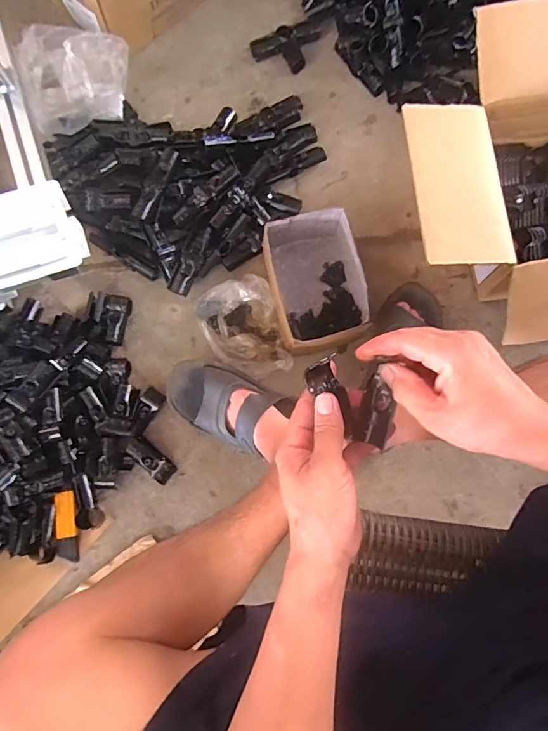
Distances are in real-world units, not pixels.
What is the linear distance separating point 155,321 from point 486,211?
546 mm

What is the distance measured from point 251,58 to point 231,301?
20.55 inches

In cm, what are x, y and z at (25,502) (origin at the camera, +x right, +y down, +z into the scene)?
(-36.6, 20.3, 66.7)

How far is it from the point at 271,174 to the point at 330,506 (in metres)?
0.65

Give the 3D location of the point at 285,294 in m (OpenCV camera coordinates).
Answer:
(0.019, -0.123, 0.779)

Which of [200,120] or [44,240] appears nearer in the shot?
[44,240]

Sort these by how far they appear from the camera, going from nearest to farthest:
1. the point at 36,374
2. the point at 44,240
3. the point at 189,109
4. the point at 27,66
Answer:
the point at 44,240 < the point at 36,374 < the point at 27,66 < the point at 189,109

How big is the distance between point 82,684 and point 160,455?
0.36 metres

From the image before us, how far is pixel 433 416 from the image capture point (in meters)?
0.34

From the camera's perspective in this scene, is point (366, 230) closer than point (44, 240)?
No

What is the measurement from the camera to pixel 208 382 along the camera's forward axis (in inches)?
26.63

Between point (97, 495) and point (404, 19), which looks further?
point (404, 19)

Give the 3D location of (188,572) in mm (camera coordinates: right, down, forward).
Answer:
(-88, 213, 465)

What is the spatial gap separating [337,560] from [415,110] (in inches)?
25.38

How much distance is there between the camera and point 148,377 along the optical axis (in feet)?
2.46

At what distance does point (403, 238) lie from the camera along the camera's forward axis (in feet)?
2.61

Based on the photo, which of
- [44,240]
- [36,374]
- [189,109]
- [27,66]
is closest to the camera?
[44,240]

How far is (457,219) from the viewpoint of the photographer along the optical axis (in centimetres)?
64.7

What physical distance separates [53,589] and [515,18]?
1.12 m

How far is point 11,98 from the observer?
69.9 centimetres

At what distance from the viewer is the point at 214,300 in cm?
74.9

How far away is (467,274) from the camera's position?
78.6 centimetres

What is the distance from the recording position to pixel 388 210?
2.675ft
